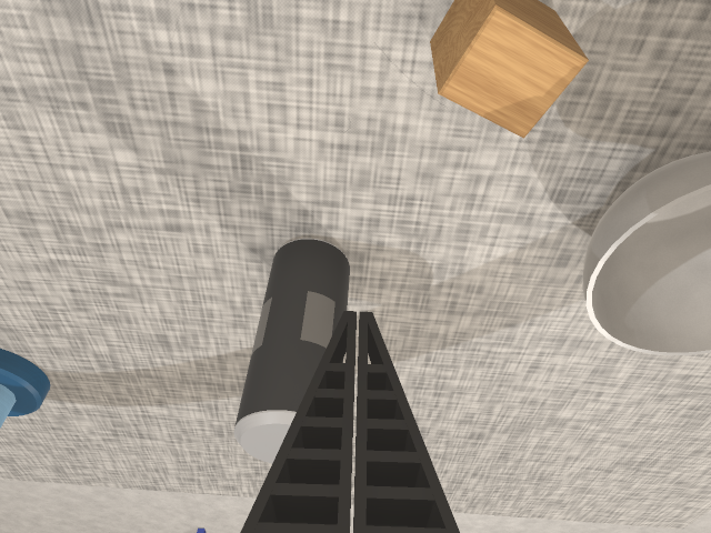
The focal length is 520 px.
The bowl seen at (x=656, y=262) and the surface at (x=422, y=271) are 150 mm apart.
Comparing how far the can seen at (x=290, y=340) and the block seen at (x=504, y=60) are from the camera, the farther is the can.
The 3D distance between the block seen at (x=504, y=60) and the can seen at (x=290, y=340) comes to 170 mm.
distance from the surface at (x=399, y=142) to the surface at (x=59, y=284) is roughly 277 mm
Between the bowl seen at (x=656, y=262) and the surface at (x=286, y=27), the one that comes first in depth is the surface at (x=286, y=27).
